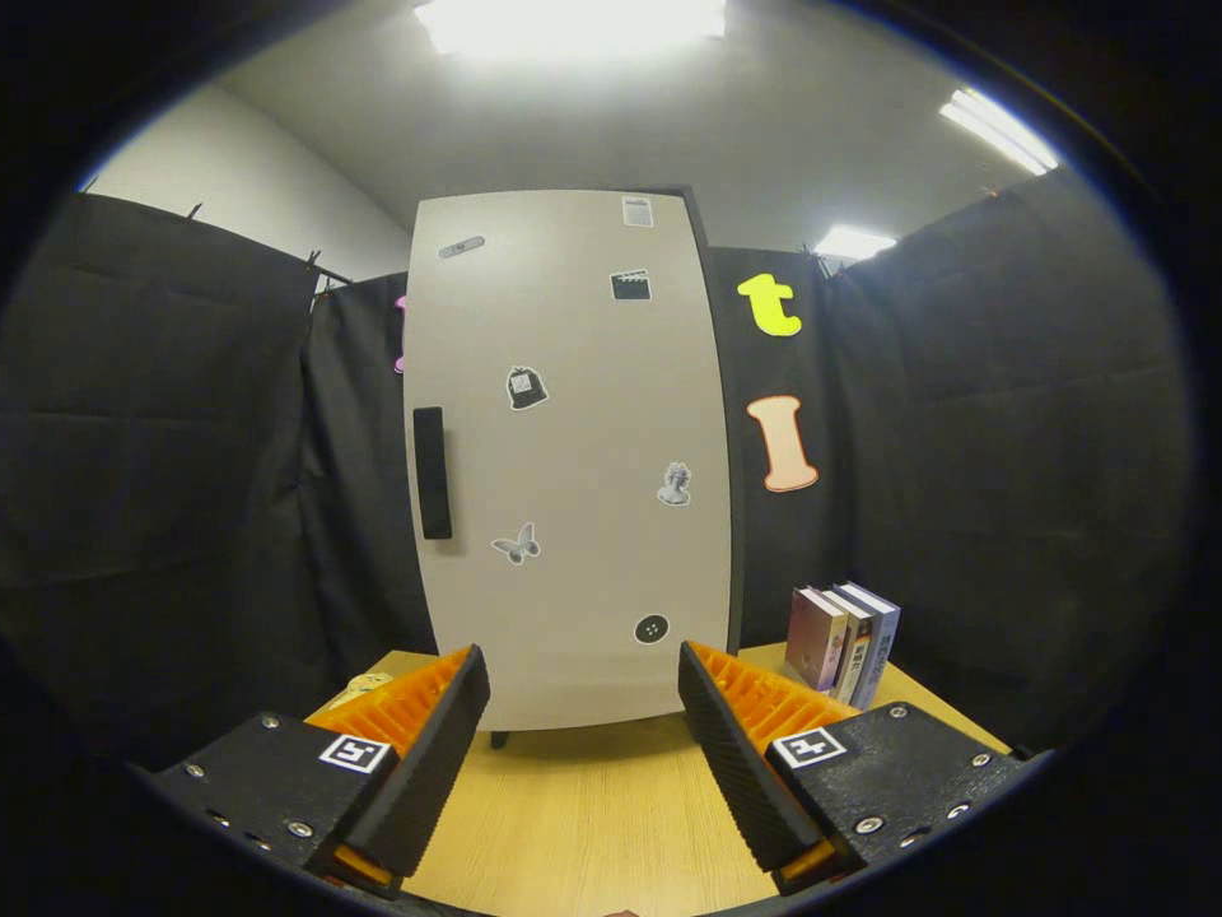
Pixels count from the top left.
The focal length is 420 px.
Judging by the image, how wide do you think the cabinet is?
A: 0.043 meters
B: 0.170 meters
C: 0.340 meters
D: 0.085 meters
C
Estimate the distance between the camera and the dark vertical handle.
A: 0.403 meters
B: 0.049 meters
C: 0.199 meters
D: 0.099 meters
A
